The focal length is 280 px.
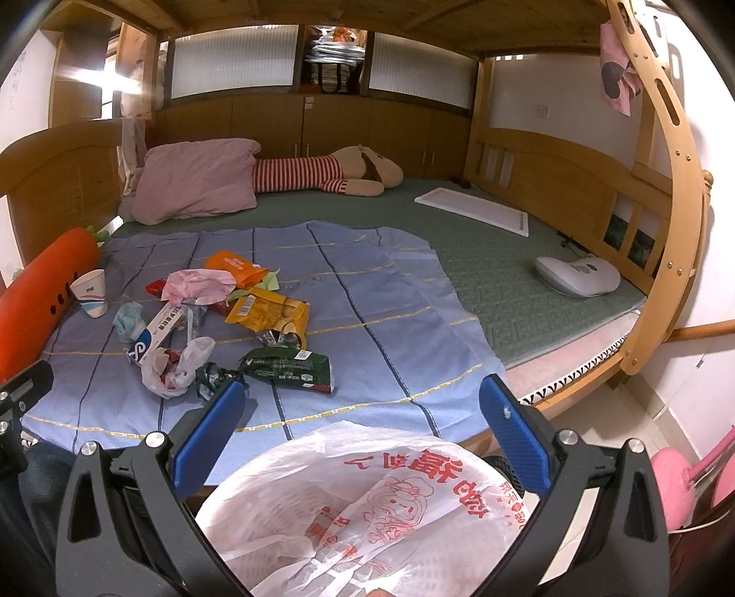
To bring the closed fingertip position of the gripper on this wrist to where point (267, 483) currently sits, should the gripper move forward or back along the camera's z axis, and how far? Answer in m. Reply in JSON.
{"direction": "forward", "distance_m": 0.072}

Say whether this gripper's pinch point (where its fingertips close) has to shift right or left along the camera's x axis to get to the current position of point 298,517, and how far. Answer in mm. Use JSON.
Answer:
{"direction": "left", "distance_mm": 68}

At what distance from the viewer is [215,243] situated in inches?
26.44

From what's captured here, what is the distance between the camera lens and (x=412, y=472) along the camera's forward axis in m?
0.229

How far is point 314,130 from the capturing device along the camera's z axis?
1.308 meters

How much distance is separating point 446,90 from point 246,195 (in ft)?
4.612

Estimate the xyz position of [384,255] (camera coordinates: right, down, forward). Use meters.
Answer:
(0.047, -0.102, 0.654)

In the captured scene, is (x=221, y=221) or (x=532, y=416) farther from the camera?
(x=221, y=221)

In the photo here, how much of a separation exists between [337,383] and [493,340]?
0.285 m

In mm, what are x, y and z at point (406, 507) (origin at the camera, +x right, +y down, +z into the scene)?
(45, 221, 238)

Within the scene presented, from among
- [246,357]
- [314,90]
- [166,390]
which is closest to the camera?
[166,390]

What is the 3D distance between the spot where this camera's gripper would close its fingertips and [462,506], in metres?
0.194

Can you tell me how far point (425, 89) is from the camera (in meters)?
1.344

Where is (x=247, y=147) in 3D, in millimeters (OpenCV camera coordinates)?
(-497, -644, 1006)

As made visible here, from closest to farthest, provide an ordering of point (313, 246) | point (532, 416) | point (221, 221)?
1. point (532, 416)
2. point (313, 246)
3. point (221, 221)

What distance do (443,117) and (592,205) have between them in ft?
3.399

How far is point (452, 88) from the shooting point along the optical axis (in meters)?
1.372

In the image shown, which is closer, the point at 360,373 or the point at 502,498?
the point at 502,498

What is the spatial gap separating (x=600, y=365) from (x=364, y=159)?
1.186m

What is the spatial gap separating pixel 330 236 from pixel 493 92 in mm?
1576

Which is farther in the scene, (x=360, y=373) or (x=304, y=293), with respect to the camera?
(x=304, y=293)

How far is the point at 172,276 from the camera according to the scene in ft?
1.329

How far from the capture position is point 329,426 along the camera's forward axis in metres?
0.231

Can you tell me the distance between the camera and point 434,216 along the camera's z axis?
1000 millimetres

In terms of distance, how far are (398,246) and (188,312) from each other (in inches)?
20.24

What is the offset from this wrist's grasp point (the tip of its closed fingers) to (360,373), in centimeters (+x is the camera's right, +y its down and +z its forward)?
(-0.6, 6.6, 25.1)

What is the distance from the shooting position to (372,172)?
1179 mm
